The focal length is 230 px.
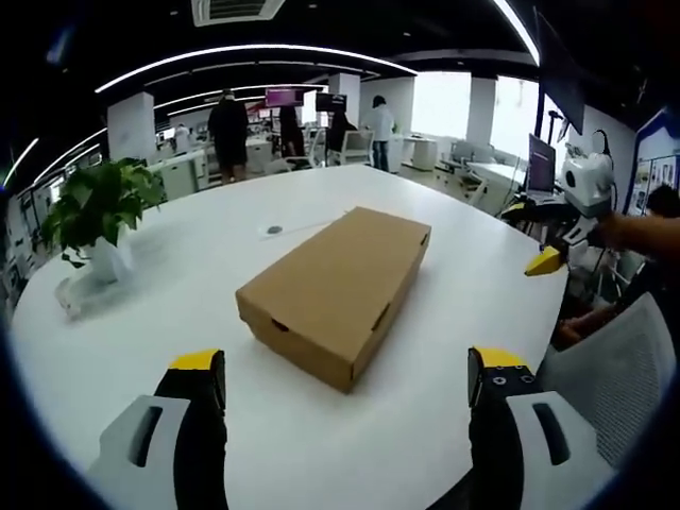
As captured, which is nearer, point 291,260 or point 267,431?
point 267,431

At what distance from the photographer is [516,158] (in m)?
3.287

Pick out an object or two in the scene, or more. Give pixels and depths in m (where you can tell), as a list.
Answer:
- white table (191, 266): 0.409 m
- potted plant (94, 218)
- shoe box (338, 285): 0.252 m

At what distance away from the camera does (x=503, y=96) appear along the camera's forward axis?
2.973 meters

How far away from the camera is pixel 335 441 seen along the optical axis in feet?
0.576

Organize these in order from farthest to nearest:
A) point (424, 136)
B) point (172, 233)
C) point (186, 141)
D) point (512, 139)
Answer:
point (424, 136) → point (186, 141) → point (512, 139) → point (172, 233)

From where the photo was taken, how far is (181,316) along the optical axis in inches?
11.66

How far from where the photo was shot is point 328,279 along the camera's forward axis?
0.259 m

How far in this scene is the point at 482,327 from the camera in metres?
0.303

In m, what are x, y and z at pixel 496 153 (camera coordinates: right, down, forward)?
(3.125, -2.097, 3.627)

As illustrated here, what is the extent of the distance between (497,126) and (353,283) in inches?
204.71

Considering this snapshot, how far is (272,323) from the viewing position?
213 millimetres

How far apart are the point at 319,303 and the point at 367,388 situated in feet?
0.397

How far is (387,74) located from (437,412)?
7.343m

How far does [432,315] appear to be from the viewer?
0.331m

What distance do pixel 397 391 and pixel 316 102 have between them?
4083 millimetres

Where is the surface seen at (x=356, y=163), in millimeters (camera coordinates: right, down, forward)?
(121, -1274, 3002)

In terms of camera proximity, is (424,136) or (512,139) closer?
(512,139)
